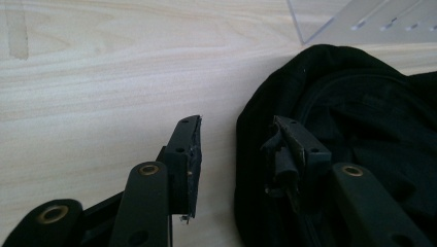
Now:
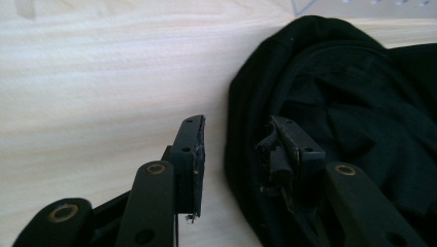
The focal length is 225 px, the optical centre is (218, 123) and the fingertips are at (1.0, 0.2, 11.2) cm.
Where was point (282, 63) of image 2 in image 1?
[295, 96]
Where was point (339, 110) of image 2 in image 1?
[365, 148]
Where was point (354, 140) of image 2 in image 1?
[387, 184]
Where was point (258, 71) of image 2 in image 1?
[268, 106]
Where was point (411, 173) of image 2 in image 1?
out of view
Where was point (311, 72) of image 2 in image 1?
[326, 103]
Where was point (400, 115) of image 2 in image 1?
[432, 149]
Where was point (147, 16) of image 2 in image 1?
[147, 51]
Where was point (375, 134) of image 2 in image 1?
[412, 175]
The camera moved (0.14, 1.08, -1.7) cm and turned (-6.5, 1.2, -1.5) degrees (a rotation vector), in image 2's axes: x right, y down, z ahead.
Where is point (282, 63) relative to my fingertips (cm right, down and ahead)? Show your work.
In image 1: (295, 96)
Lens distortion: small
Without the rotation = (295, 96) rotated by (6.5, -1.2, 1.5) degrees = (292, 72)
Shift in x = 292 − 282 = 10 px
Pixels from centre = 292 − 218 = 74 px
Depth = (focal length × move right − pixels from centre × move ahead) / shift = (225 × 0.14 − 74 × (-1.7)) / 10 = (31.5 − (-125.8)) / 10 = 157.3 / 10 = 15.7 cm
Right of the camera = (x − centre x) × depth / focal length = (282 − 218) × 15.7 / 225 = 4.5 cm
Down from the camera = (y − centre y) × depth / focal length = (63 − 123) × 15.7 / 225 = -4.2 cm
From the fingertips = (right, down, depth) − fingertips = (4.5, -4.2, 15.7) − (1.0, 0.2, 11.2) = (3.5, -4.4, 4.5) cm
Would the fingertips close on that exact spot? no
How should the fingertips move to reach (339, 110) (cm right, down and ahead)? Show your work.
In image 1: (365, 148)
Lens distortion: small
Without the rotation = (365, 148) rotated by (6.5, -1.2, 1.5) degrees = (357, 126)
Shift in x = 357 − 339 = 18 px
Pixels from centre = 357 − 218 = 139 px
Depth = (focal length × move right − pixels from centre × move ahead) / shift = (225 × 0.14 − 139 × (-1.7)) / 18 = (31.5 − (-236.3)) / 18 = 267.8 / 18 = 14.9 cm
Right of the camera = (x − centre x) × depth / focal length = (339 − 218) × 14.9 / 225 = 8.0 cm
Down from the camera = (y − centre y) × depth / focal length = (110 − 123) × 14.9 / 225 = -0.9 cm
From the fingertips = (right, down, depth) − fingertips = (8.0, -0.9, 14.9) − (1.0, 0.2, 11.2) = (7.0, -1.1, 3.7) cm
Would the fingertips close on that exact spot? no
